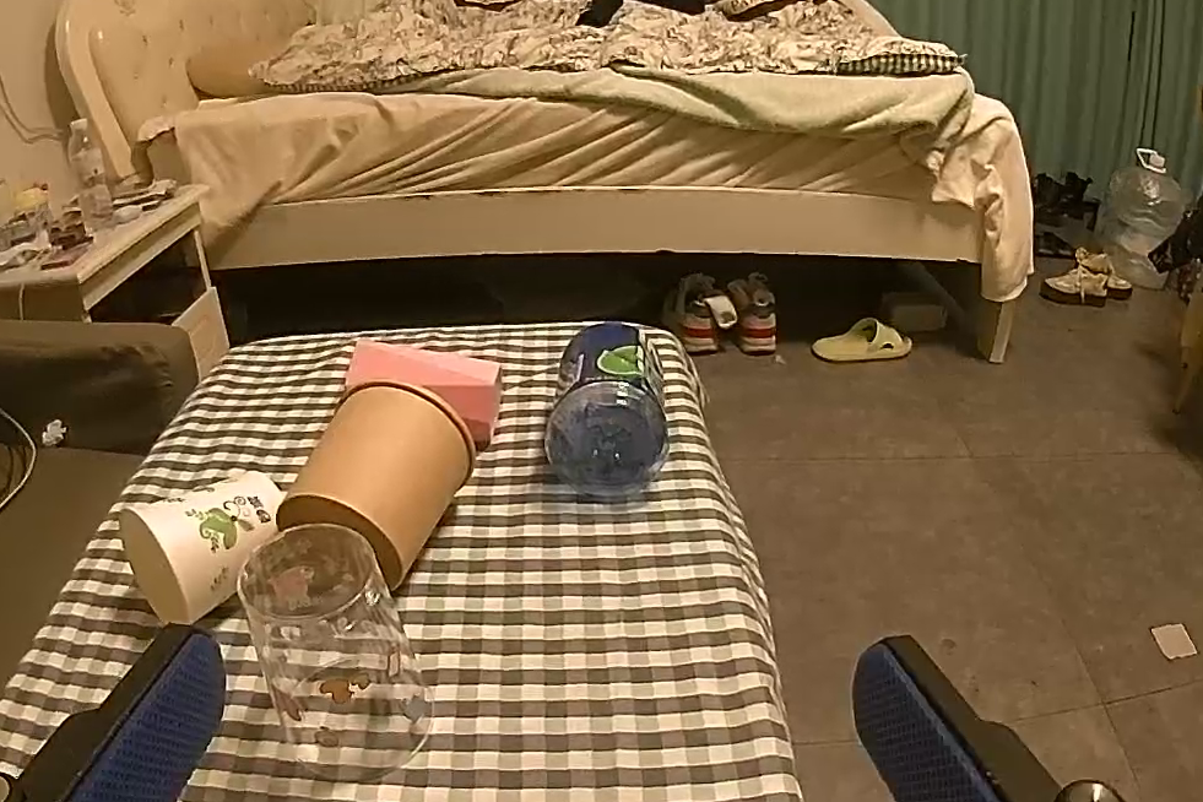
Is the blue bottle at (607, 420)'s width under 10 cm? Yep
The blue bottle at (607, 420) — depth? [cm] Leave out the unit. 43.4
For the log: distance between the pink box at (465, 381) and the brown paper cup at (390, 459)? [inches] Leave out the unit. 4.6
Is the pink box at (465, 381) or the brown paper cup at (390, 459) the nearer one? brown paper cup
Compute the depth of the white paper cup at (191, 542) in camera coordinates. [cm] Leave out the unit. 34.1
